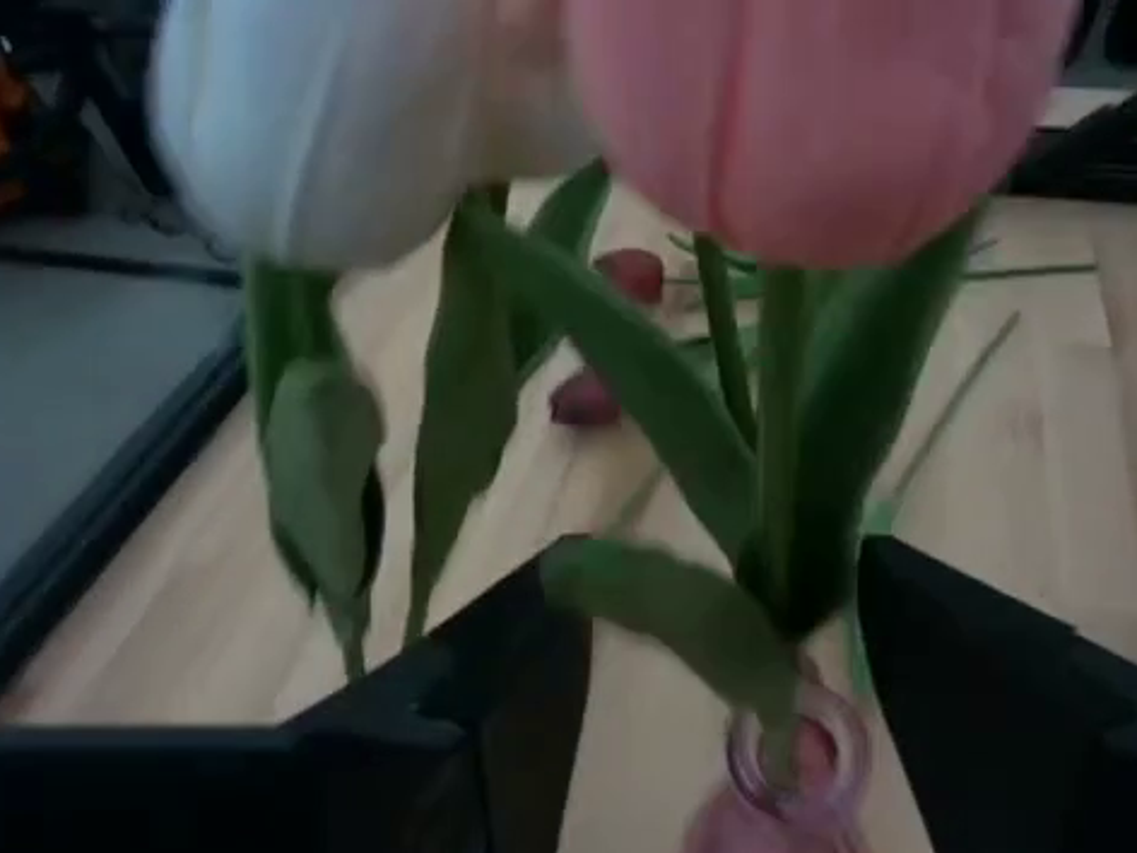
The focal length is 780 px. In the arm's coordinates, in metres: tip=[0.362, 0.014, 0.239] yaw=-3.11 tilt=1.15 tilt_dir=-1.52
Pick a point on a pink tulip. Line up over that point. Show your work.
Pink tulip: pixel (817, 119)
Where the gripper would land: (737, 576)
Offset right in the image ≈ 0.005 m
Offset up in the image ≈ -0.002 m
Image right, in the arm's axes = (cos(yaw), sin(yaw)) = (cos(-3.11), sin(-3.11)) = (-1.000, -0.032)
Image up, in the arm's axes = (-sin(yaw), cos(yaw)) = (0.032, -1.000)
Move = offset right × image right + offset up × image up = 0.005 × (-1.000, -0.032) + (-0.002) × (0.032, -1.000) = (-0.005, 0.002) m
Goal = tip + move = (0.362, 0.014) + (-0.005, 0.002) = (0.357, 0.016) m
Distance to move = √((-0.005)² + 0.002²) = 0.005 m
Already lined up (within 0.02 m)? 0.005 < 0.02, so yes
